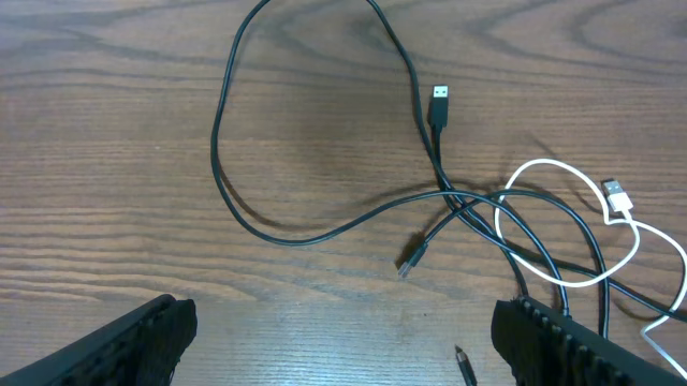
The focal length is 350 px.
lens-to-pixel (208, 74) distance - 334 millimetres
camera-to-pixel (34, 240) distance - 310 millimetres
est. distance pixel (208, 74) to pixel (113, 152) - 115 millimetres
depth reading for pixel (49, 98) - 334 millimetres
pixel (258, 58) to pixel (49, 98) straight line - 206 millimetres
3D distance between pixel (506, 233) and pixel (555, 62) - 170 millimetres
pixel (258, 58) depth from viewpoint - 335 millimetres
